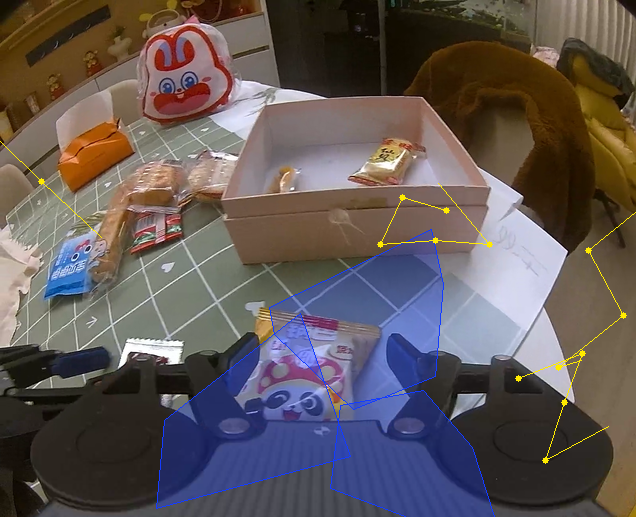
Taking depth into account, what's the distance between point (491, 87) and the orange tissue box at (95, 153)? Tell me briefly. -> Around 803 mm, point to point.
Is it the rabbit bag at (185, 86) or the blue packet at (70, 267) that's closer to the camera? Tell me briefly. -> It looks like the blue packet is nearer.
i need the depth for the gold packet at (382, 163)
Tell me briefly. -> Its depth is about 287 mm.
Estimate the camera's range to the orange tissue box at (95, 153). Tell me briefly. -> Its depth is about 404 mm.
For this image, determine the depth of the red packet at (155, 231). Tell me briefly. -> The red packet at (155, 231) sits about 284 mm away.
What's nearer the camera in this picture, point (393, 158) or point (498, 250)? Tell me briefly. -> point (498, 250)
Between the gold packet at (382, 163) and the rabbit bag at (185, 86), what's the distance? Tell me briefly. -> Roughly 443 mm.
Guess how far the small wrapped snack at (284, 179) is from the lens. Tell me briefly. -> Maybe 291 mm.
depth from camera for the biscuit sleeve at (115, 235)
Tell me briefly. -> About 262 mm.
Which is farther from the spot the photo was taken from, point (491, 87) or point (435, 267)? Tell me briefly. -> It's point (491, 87).
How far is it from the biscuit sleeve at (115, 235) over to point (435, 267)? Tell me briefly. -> Roughly 317 mm in a straight line.
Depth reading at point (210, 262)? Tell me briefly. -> The camera is 254 mm from point (210, 262).
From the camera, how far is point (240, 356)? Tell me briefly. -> Looks like 101 mm.
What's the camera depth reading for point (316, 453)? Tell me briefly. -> 49 mm.
